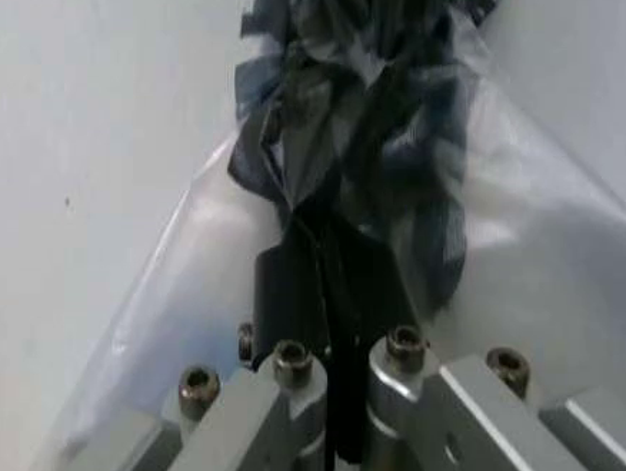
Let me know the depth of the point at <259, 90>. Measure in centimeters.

13.9

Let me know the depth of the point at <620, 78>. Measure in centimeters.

14.6

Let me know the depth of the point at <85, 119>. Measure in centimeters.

18.5

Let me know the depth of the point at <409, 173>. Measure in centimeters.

13.2

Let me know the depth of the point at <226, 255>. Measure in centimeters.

16.7

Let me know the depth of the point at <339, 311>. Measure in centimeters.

10.5

